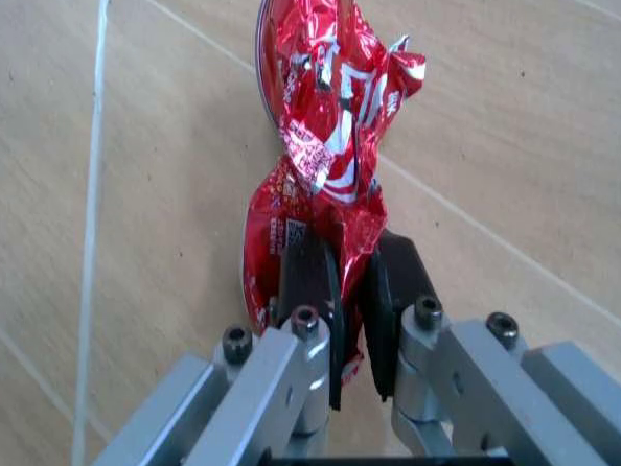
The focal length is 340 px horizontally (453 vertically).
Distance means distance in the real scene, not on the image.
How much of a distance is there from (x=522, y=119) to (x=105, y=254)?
21.2cm

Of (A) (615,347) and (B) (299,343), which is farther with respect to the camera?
(A) (615,347)

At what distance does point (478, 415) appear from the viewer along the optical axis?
0.070 metres

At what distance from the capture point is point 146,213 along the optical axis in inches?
6.29

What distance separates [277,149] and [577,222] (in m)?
0.144

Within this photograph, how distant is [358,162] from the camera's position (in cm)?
11.3

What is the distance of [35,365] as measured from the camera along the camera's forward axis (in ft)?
0.448

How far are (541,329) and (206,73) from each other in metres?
0.185

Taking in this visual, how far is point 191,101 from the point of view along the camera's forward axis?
17.6cm

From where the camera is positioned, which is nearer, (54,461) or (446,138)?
(54,461)

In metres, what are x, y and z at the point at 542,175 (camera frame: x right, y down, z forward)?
(0.113, -0.021, 0.164)

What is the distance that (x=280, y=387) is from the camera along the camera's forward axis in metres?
0.070

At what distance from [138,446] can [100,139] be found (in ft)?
0.478

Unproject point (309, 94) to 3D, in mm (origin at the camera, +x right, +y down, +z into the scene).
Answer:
(0, -35, 113)

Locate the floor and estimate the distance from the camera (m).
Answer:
[516, 113], 0.175 m

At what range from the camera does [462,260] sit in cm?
15.1

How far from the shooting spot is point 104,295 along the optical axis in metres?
0.147

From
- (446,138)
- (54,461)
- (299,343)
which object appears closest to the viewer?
(299,343)
